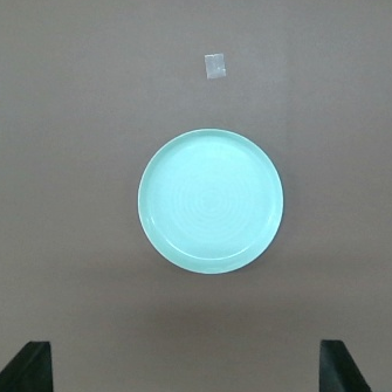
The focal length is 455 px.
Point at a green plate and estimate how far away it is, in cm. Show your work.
Position in the image: (212, 200)
Edges: (137, 201), (283, 201)
Span in the image = 283 - 137 = 146 px
Physical span ~ 18.3 cm
Distance from the camera = focal length * physical span / span in the image = 455 * 18.3 / 146 = 57.0 cm
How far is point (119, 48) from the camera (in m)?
0.568
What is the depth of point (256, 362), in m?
0.588
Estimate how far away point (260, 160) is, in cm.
56.8
